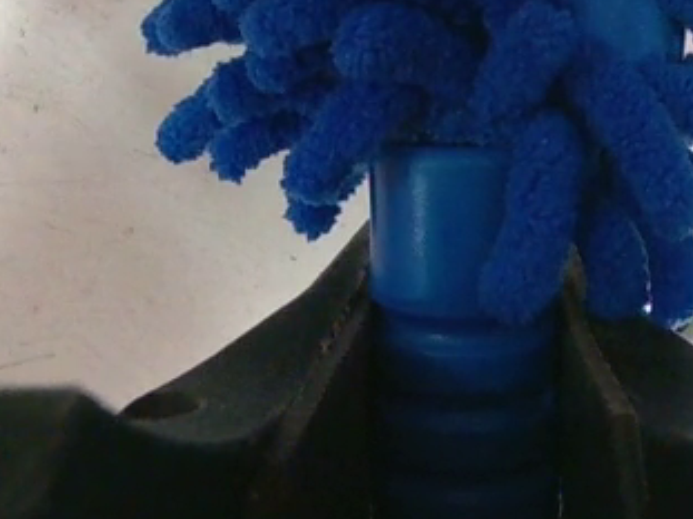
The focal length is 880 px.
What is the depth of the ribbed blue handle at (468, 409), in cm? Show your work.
Real span ≈ 2.1 cm
Edges: (378, 410), (554, 409)
Apparent span = √((554 − 378)² + (410 − 409)²) = 176 px
Distance = focal length × real span / apparent span = 880 × 2.1 / 176 = 10.5 cm
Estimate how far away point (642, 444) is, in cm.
6.2
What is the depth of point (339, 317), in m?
0.10
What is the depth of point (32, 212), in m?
0.22
